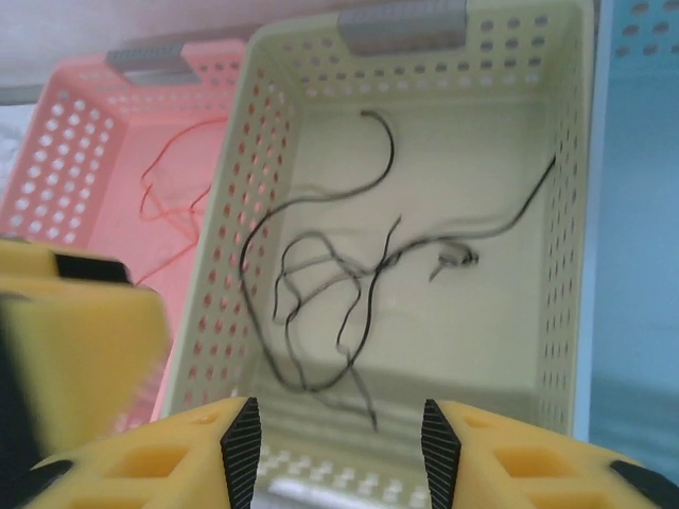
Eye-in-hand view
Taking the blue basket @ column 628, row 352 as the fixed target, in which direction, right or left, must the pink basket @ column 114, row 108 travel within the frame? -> right
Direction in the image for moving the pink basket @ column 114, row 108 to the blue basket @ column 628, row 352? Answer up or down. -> down
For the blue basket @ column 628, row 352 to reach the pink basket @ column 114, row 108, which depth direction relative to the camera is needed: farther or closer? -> farther
